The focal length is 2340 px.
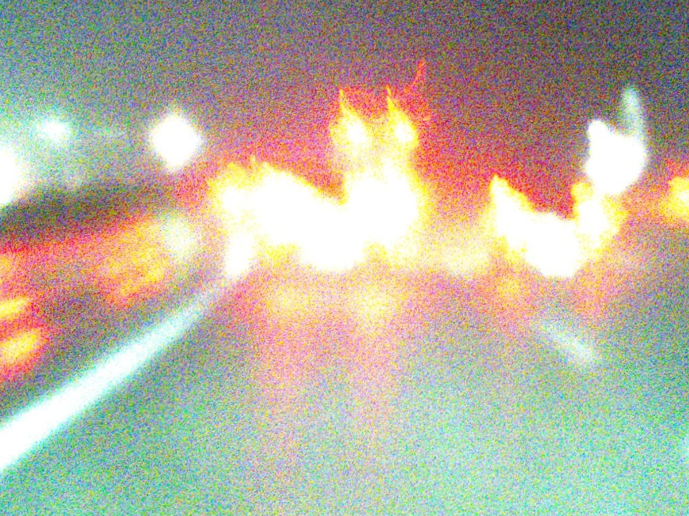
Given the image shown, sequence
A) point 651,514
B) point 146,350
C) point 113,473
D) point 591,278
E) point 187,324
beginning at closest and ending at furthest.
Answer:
point 651,514 → point 113,473 → point 146,350 → point 187,324 → point 591,278

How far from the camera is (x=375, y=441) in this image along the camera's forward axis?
13606 mm

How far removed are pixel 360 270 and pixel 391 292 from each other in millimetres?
575

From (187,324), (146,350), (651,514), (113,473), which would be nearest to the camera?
(651,514)

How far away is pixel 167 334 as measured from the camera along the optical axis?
22.3 meters

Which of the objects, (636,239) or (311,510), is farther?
(636,239)

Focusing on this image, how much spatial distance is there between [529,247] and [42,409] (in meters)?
22.6

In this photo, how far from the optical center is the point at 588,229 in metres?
37.1

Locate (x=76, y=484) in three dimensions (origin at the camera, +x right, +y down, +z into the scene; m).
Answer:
(-1.31, 1.10, 11.53)

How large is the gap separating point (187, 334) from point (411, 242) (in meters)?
10.2

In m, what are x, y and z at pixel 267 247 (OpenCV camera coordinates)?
(-1.07, -0.15, 32.93)

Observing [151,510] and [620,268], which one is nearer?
[151,510]

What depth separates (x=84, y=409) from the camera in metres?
15.7

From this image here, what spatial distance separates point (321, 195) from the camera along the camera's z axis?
1298 inches

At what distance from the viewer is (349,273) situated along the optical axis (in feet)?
108

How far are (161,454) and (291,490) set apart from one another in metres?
1.91

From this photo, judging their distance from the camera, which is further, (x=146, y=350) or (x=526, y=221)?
(x=526, y=221)

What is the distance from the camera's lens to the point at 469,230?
32.9 metres

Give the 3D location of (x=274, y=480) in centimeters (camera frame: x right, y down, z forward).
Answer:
(-36, 111, 1185)

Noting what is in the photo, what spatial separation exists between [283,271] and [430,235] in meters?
2.14

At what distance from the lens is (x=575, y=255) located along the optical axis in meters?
37.0

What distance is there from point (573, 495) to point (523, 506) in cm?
56

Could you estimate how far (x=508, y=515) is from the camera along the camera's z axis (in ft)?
34.2
